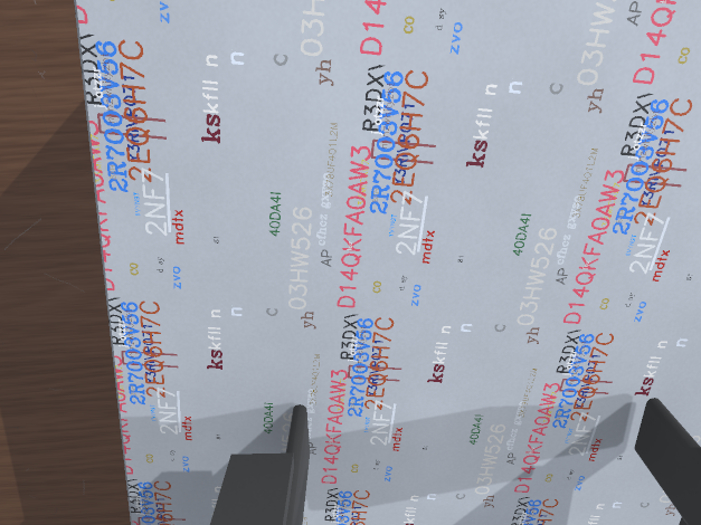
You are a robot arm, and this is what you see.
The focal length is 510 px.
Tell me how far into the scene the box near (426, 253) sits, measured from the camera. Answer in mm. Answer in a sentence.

In this image, the depth of the box near (426, 253) is roughly 119 mm.

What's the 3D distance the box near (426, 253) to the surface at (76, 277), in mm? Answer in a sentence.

The segment joining the box near (426, 253) and the surface at (76, 277) has a length of 168 mm.

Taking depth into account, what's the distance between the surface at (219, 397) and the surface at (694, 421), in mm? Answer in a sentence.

distance from the surface at (219, 397) to the surface at (694, 421) is roughly 131 mm

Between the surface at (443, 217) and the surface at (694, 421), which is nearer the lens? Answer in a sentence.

In the depth comparison of the surface at (694, 421) and the surface at (443, 217), the closer one is the surface at (443, 217).

